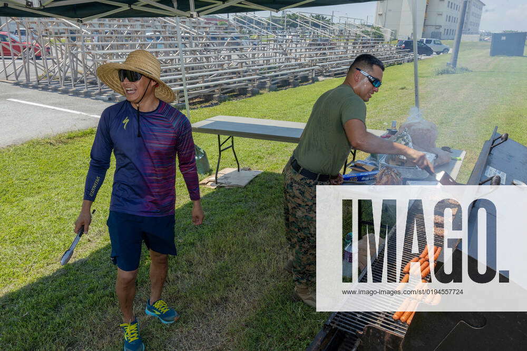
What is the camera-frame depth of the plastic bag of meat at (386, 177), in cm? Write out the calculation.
Edges: (375, 180), (401, 180)
Real size parallel to the image plane ~ 22.1 cm
Apparent size = 401 - 375 = 26 px
Focal length ~ 370 px
Distance from the camera = focal length * real size / apparent size = 370 * 22.1 / 26 = 314.5 cm
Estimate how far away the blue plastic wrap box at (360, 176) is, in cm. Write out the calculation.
Edges: (342, 176), (378, 171)
Real size parallel to the image plane ~ 34.6 cm
Apparent size = sqrt((378 - 342)**2 + (176 - 171)**2) = 36 px
Distance from the camera = focal length * real size / apparent size = 370 * 34.6 / 36 = 355.6 cm
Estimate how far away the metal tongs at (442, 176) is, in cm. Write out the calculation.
Edges: (422, 168), (463, 184)
Real size parallel to the image plane ~ 38.8 cm
Apparent size = sqrt((463 - 422)**2 + (184 - 168)**2) = 44 px
Distance from the camera = focal length * real size / apparent size = 370 * 38.8 / 44 = 326.3 cm
